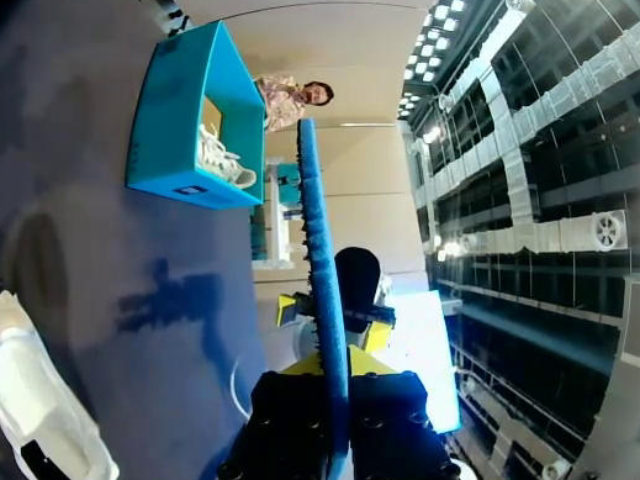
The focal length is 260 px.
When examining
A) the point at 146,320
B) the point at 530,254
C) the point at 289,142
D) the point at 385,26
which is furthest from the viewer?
the point at 530,254

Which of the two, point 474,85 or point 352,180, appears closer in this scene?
point 352,180

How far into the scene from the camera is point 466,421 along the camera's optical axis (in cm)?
473.4

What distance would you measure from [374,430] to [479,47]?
6396mm

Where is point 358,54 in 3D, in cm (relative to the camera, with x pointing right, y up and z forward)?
(29.0, 161.0, 183.3)

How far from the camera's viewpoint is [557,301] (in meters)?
2.938

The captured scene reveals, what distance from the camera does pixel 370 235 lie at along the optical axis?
2394 mm

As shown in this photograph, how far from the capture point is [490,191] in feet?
15.031

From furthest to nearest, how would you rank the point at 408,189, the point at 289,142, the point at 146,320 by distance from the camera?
the point at 289,142 > the point at 408,189 > the point at 146,320

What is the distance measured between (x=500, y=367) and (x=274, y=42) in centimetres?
657.8

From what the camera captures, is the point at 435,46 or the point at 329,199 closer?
the point at 329,199

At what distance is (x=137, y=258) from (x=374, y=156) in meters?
2.560

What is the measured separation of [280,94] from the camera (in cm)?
170.1

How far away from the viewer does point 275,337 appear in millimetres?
2110

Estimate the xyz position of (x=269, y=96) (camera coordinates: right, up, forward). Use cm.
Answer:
(-38.8, 104.1, 168.1)

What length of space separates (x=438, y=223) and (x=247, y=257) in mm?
6492

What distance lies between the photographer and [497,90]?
3.537 meters

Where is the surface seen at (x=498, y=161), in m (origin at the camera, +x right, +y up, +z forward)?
(3.474, 1.601, 4.089)

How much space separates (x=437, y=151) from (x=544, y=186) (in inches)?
131.83

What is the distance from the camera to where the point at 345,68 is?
1.994 metres

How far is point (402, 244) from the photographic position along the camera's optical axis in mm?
2351

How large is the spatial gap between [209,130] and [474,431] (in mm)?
7667

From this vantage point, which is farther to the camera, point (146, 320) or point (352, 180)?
point (352, 180)
